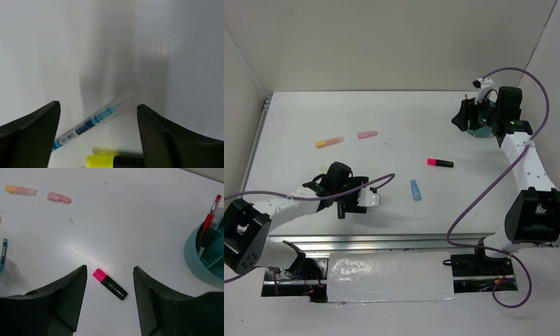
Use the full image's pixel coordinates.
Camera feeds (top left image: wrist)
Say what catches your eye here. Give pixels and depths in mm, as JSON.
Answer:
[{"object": "yellow-black highlighter", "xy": [118, 167], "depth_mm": 168}, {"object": "blue pen", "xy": [92, 123], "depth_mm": 183}]

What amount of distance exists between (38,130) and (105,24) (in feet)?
0.34

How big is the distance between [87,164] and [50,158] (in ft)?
0.23

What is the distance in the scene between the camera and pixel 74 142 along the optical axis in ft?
0.66

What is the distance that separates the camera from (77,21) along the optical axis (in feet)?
0.54

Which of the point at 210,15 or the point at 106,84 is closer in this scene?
the point at 210,15

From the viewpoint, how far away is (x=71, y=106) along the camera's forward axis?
0.19m

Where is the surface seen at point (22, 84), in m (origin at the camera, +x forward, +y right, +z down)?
(0.211, -0.113, 0.000)

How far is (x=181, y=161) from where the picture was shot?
65mm

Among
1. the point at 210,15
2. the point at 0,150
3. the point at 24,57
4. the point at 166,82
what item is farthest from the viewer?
the point at 24,57

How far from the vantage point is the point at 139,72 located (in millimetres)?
154

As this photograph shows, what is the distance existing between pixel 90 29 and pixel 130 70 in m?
0.05

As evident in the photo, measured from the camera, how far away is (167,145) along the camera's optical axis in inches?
3.15

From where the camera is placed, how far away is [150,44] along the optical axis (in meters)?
0.14

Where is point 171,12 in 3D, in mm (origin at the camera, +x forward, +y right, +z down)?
(134, 45, -55)

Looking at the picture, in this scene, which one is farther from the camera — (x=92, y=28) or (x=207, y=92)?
(x=92, y=28)

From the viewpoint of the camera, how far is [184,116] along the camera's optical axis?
148mm
